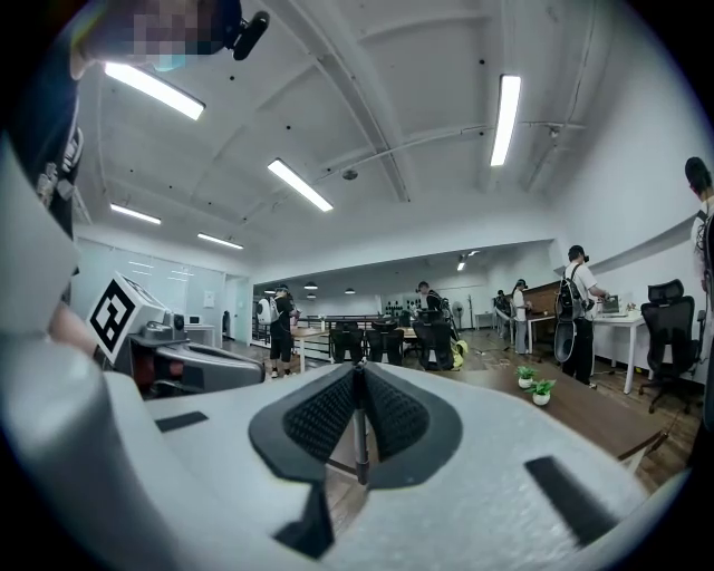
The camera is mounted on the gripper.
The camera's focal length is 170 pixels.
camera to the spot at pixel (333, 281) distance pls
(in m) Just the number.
5.35
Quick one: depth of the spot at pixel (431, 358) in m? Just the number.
1.96
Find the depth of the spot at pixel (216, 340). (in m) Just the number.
4.06
